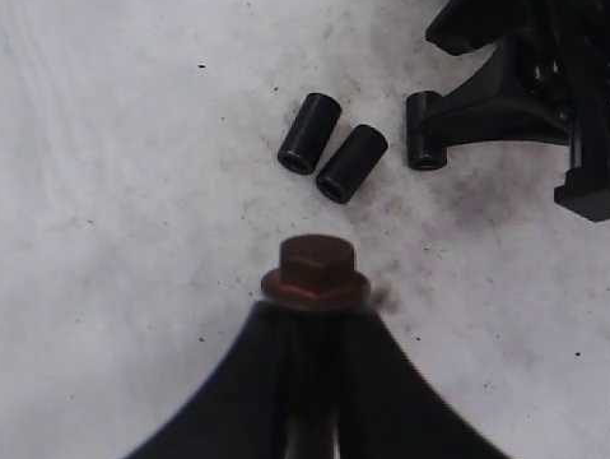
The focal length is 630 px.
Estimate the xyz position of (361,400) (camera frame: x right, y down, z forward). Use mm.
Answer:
(7, 23, 87)

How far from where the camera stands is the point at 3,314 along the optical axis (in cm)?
23.6

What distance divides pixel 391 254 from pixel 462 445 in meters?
0.207

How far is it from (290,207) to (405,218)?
0.175ft

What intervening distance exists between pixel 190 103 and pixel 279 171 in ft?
0.163

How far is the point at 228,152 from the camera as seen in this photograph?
273 millimetres

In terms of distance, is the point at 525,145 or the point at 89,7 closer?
the point at 89,7

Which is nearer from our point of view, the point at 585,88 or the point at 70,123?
the point at 585,88

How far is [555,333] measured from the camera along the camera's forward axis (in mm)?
289

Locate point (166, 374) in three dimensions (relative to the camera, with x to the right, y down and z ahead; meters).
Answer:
(-0.053, 0.054, 0.245)

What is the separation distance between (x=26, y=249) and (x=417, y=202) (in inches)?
6.55

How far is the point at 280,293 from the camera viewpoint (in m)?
0.110

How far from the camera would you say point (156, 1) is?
28.3 centimetres

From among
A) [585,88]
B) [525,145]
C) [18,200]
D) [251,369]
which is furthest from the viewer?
[525,145]

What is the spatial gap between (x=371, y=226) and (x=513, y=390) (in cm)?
9.1

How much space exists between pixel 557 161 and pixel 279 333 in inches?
10.01

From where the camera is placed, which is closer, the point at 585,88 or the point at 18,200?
the point at 585,88

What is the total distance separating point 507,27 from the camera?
0.901ft

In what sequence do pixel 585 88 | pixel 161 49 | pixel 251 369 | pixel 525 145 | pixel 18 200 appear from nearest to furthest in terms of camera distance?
pixel 251 369 < pixel 585 88 < pixel 18 200 < pixel 161 49 < pixel 525 145

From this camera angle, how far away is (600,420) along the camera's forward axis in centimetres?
28.4

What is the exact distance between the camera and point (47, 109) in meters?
0.259

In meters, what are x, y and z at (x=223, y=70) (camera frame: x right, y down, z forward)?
(-0.037, -0.073, 0.282)

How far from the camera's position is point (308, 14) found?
30.1 centimetres
